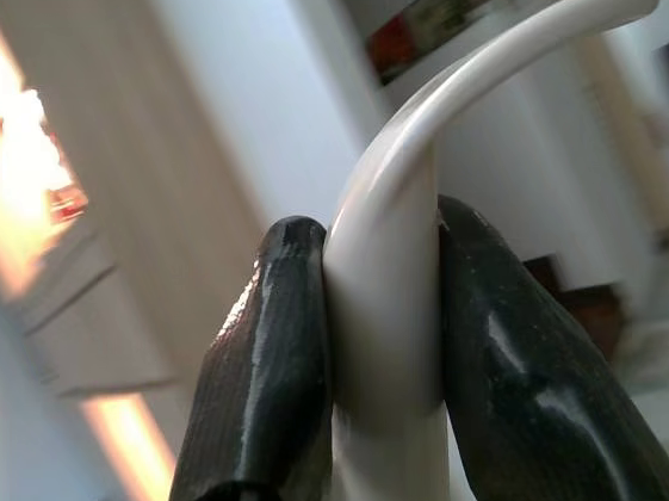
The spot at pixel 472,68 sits 0.070 m from the camera.
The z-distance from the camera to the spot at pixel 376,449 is 0.080 m.
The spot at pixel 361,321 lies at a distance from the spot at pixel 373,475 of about 0.028 m.
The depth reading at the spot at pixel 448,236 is 0.072 m.
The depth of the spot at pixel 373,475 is 0.081 m.
